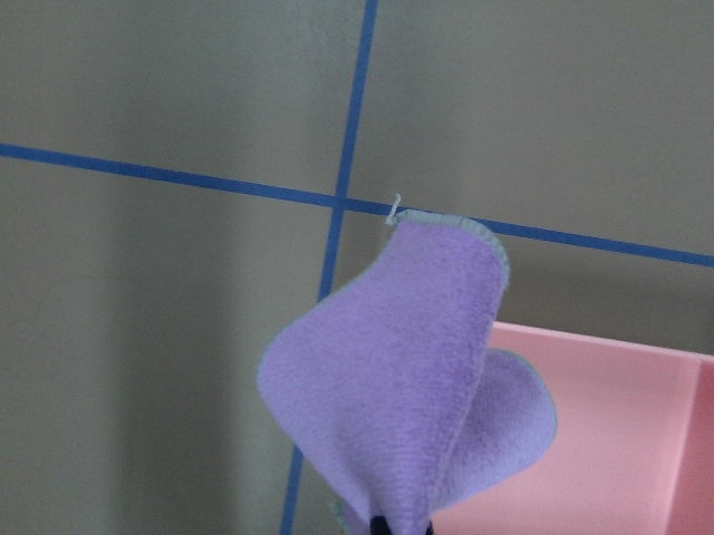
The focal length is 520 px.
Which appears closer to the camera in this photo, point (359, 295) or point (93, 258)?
point (359, 295)

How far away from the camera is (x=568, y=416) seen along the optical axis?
46.2cm

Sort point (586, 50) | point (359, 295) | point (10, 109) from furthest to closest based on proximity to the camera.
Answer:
point (586, 50), point (10, 109), point (359, 295)

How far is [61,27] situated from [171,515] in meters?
0.413

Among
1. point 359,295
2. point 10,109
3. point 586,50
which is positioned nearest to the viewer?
point 359,295

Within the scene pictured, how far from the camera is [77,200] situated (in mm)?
420

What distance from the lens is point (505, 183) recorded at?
1.483 feet

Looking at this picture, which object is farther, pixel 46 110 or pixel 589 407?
pixel 589 407

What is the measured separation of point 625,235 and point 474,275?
342 millimetres

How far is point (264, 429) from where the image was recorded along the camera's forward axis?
44.3 centimetres

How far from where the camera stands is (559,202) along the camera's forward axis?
1.500 feet

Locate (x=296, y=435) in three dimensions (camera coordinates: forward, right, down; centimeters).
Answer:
(18.6, -2.2, 6.1)

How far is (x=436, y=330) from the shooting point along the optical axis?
0.571 ft

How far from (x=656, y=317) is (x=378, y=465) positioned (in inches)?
16.35

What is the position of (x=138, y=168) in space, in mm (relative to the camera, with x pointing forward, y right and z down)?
(423, -180, -80)

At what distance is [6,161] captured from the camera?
1.357ft

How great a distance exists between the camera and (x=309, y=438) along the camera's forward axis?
179 mm

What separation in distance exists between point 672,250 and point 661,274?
0.024 m

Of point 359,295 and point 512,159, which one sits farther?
point 512,159

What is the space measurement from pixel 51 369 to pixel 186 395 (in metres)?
0.110

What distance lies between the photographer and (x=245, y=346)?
0.438 m

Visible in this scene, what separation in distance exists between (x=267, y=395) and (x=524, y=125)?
354mm

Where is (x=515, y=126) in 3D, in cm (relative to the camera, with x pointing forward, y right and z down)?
(45.0, 13.8, -12.2)
